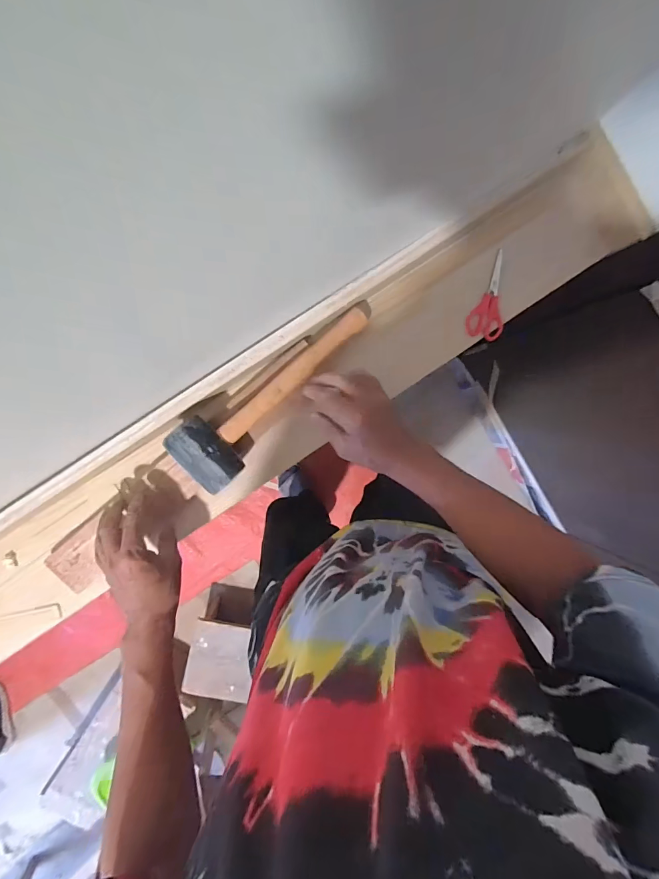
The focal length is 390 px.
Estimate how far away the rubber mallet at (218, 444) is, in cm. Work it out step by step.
Edge pixels: (190, 475), (364, 301)
True size: about 32.5 cm
Size in the image = sqrt((364 - 190)^2 + (475 - 301)^2) = 246 px
Depth = focal length * true size / size in the image = 390 * 32.5 / 246 = 51.5 cm
